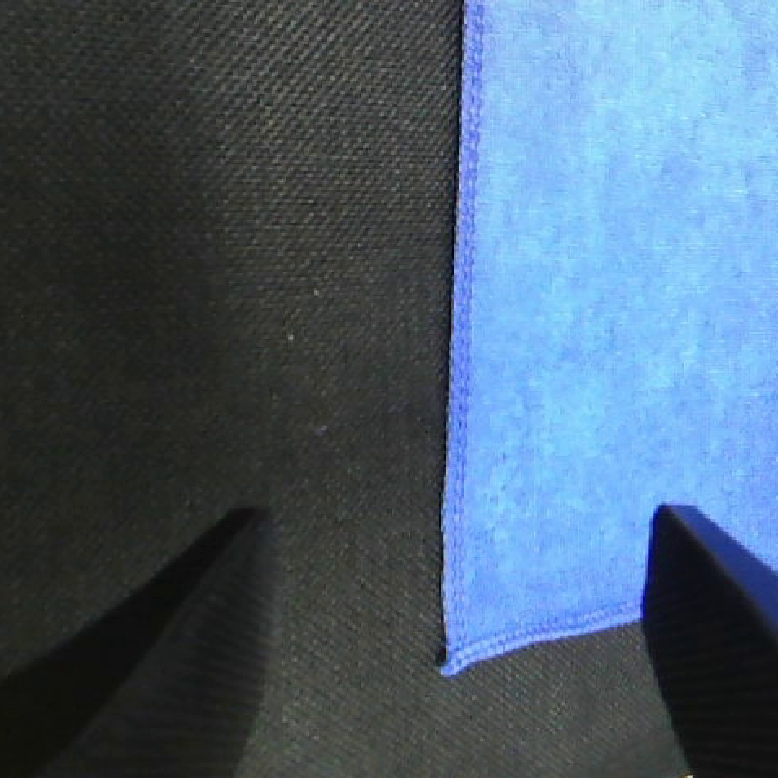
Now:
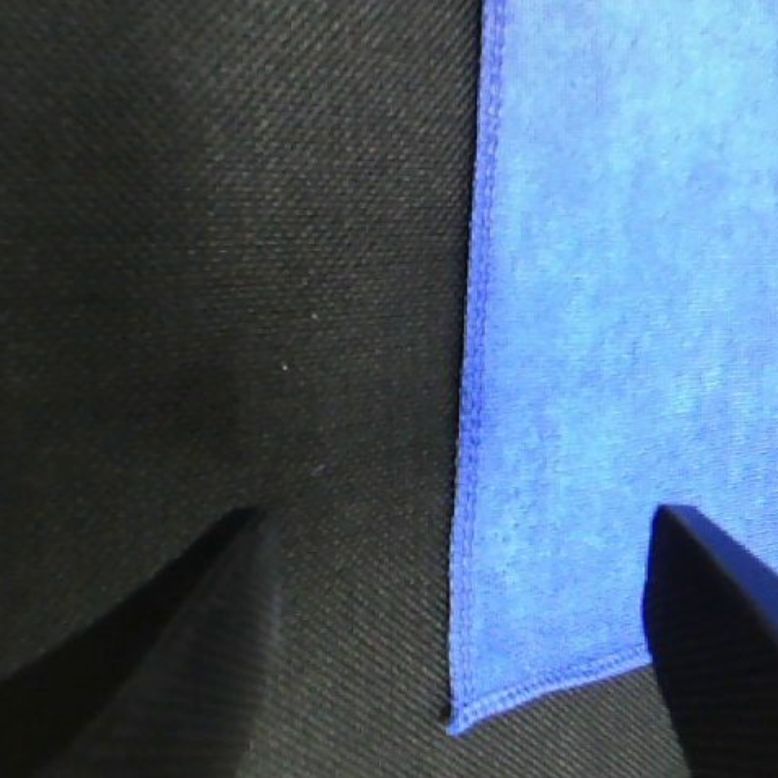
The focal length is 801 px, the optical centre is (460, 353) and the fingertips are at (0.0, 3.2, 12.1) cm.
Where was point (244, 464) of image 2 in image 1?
[257, 422]
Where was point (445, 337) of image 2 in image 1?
[434, 314]
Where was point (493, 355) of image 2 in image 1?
[480, 330]
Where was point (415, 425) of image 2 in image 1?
[409, 393]
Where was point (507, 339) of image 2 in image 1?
[492, 316]
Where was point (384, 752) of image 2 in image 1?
[385, 689]
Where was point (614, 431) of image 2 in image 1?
[595, 403]
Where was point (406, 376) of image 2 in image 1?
[399, 348]
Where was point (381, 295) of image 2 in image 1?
[376, 275]
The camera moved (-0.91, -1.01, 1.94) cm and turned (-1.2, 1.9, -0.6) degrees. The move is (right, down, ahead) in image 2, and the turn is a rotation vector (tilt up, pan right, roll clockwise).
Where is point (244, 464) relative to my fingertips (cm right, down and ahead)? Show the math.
In image 1: (257, 422)
Lens distortion: small
With the camera's turn undone = (257, 422) rotated by (1.2, -1.9, 0.6) degrees = (228, 403)
Shift in y = 403 - 464 = -61 px
Pixels from centre = 403 - 353 = 50 px
Depth = (focal length * move down - pixels from centre * move ahead) / shift = (801 * (-1.01) - 50 * 1.94) / (-61) = (-809.01 - 97) / (-61) = -906.01 / (-61) = 14.9 cm
Right of the camera = (x - centre x) * depth / focal length = (244 - 460) * 14.9 / 801 = -4.0 cm
Down from the camera = (y - centre y) * depth / focal length = (464 - 353) * 14.9 / 801 = 2.1 cm
Offset = (right, down, depth) - fingertips = (-4.0, 2.1, 14.9) - (0.0, 3.2, 12.1) = (-4.0, -1.1, 2.8) cm
Between the fingers? no
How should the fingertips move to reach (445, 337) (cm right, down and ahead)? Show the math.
In image 1: (434, 314)
Lens distortion: small
With the camera's turn undone = (434, 314) rotated by (1.2, -1.9, 0.6) degrees = (408, 297)
Shift in y = 297 - 337 = -40 px
Pixels from centre = 297 - 353 = -56 px
Depth = (focal length * move down - pixels from centre * move ahead) / shift = (801 * (-1.01) - (-56) * 1.94) / (-40) = (-809.01 - (-108.64)) / (-40) = -700.37 / (-40) = 17.5 cm
Right of the camera = (x - centre x) * depth / focal length = (445 - 460) * 17.5 / 801 = -0.3 cm
Down from the camera = (y - centre y) * depth / focal length = (337 - 353) * 17.5 / 801 = -0.3 cm
Offset = (right, down, depth) - fingertips = (-0.3, -0.3, 17.5) - (0.0, 3.2, 12.1) = (-0.3, -3.5, 5.4) cm
Between the fingers? no
